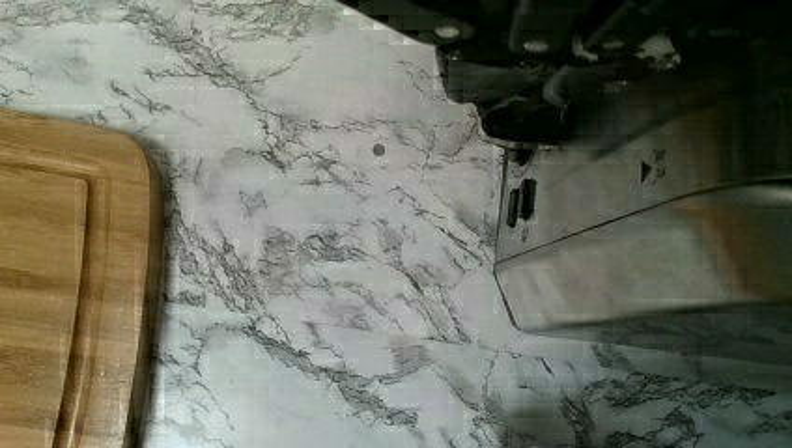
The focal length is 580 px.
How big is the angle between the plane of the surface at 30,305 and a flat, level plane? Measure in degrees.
1 deg

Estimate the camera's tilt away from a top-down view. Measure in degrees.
12 deg

